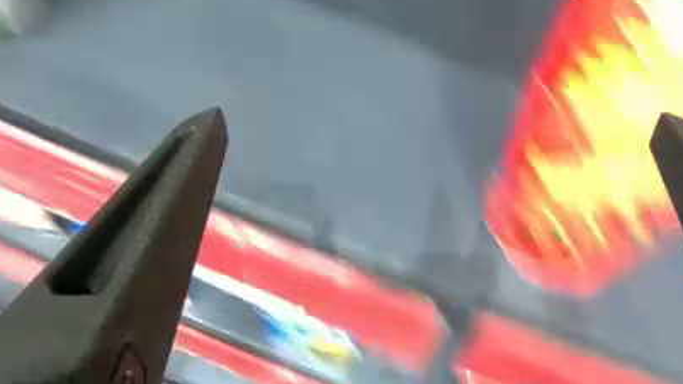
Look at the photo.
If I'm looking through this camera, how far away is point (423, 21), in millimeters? Close to 360 mm.
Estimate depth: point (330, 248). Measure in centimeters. I'd estimate 29.0 cm.
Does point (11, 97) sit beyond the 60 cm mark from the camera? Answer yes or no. no
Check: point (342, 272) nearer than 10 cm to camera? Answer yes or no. no
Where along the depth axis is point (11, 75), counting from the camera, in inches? 12.3 in from the camera.
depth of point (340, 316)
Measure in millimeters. 298 mm from the camera.
